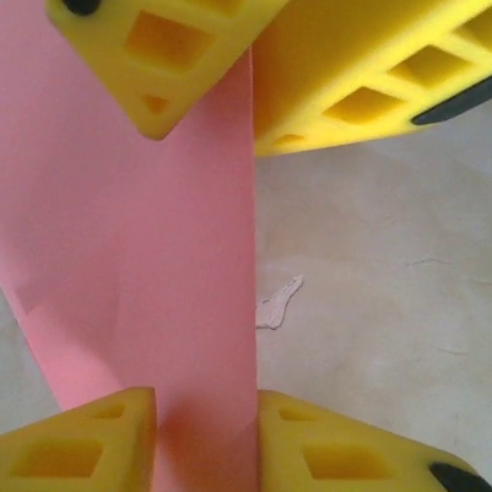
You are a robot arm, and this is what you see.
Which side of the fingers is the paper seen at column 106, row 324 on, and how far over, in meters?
Left by 0.024 metres.

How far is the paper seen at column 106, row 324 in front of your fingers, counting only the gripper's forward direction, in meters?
0.029 metres.

